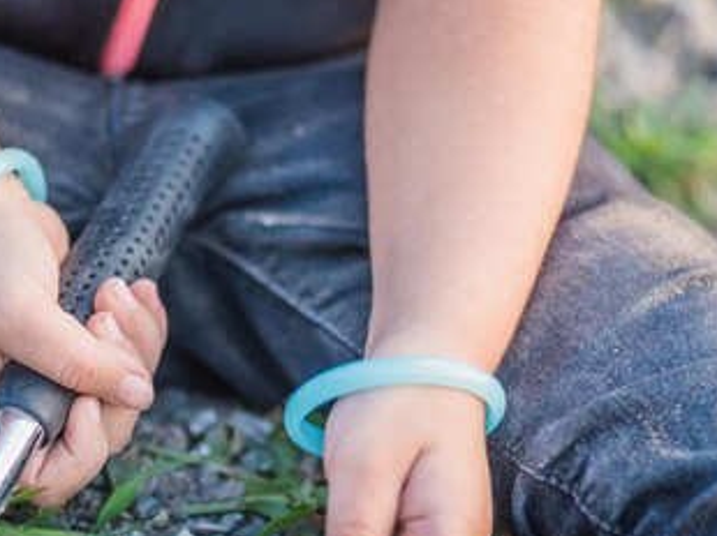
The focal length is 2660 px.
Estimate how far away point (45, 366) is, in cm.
76.0
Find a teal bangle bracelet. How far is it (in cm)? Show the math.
Location: (387, 380)
Edges: (287, 403), (500, 382)
Apparent size = √((500 - 287)² + (403 - 382)²) = 214 px
Physical size ≈ 6.2 cm
Depth = focal length · physical size / apparent size = 2660 · 6.2 / 214 = 77.1 cm
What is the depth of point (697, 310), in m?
0.805
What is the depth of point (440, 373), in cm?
76.4
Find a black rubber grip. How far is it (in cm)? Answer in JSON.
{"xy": [132, 234], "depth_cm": 81.6}
